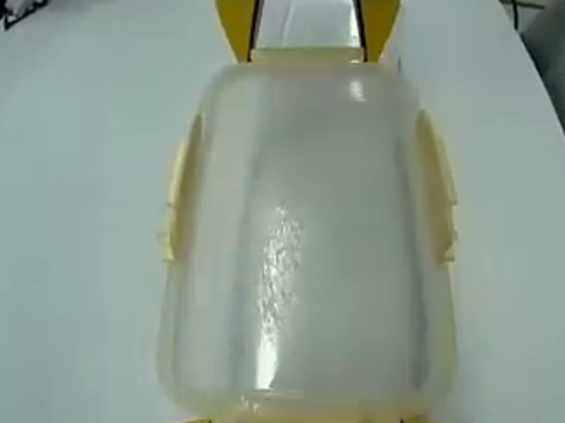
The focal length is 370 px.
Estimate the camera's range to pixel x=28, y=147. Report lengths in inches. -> 13.7
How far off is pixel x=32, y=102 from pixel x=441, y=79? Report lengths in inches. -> 19.1
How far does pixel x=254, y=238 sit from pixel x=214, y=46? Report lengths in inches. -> 10.7
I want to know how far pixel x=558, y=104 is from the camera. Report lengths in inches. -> 10.5
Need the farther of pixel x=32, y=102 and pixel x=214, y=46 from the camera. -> pixel x=32, y=102
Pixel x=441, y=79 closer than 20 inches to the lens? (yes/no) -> yes
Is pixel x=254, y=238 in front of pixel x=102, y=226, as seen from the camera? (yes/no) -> yes
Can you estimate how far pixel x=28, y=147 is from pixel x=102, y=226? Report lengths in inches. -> 7.7
